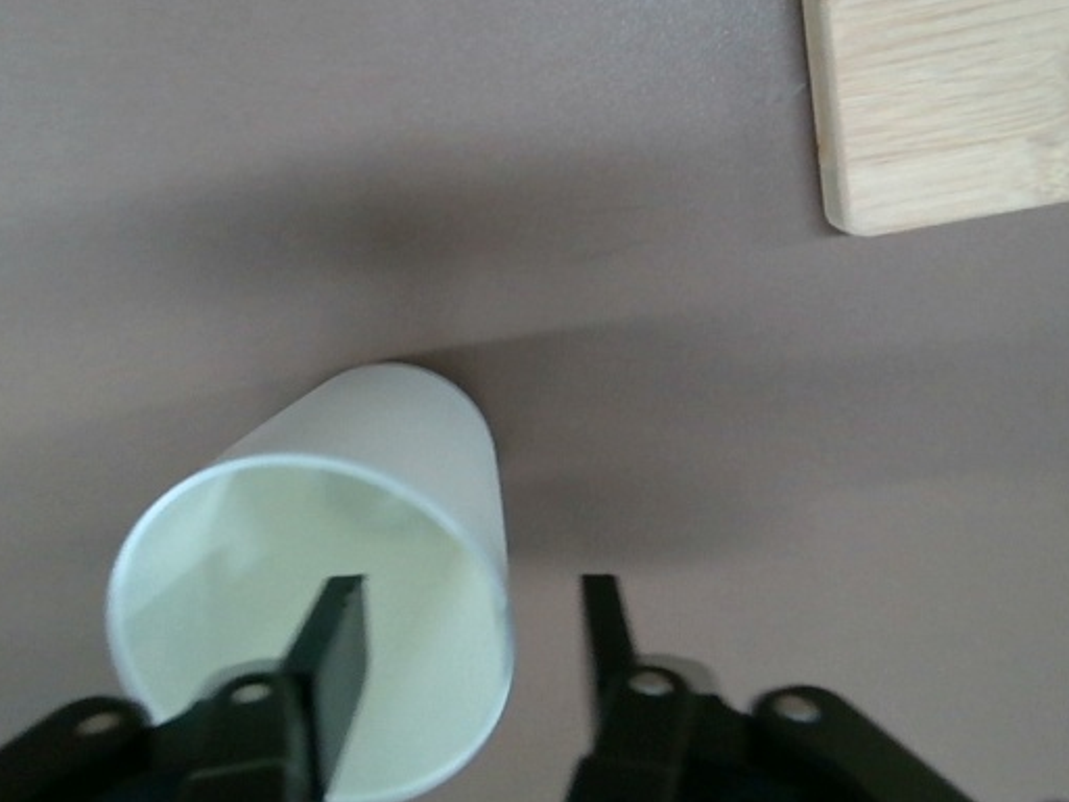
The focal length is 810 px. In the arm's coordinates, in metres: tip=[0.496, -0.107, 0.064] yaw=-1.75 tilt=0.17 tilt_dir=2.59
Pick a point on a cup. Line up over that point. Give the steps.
Cup: pixel (399, 425)
Where the gripper would land: (497, 470)
Offset right in the image ≈ -0.016 m
Offset up in the image ≈ 0.036 m
Image right, in the arm's axes = (cos(yaw), sin(yaw)) = (cos(-1.75), sin(-1.75)) = (-0.178, -0.984)
Image up, in the arm's axes = (-sin(yaw), cos(yaw)) = (0.984, -0.178)
Move = offset right × image right + offset up × image up = -0.016 × (-0.178, -0.984) + 0.036 × (0.984, -0.178) = (0.038, 0.009) m
Target = tip + move = (0.496, -0.107) + (0.038, 0.009) = (0.534, -0.098) m
Distance to move = √(0.038² + 0.009²) = 0.039 m
Lined up to begin with (within 0.02 m)? 0.039 ≥ 0.02, so no
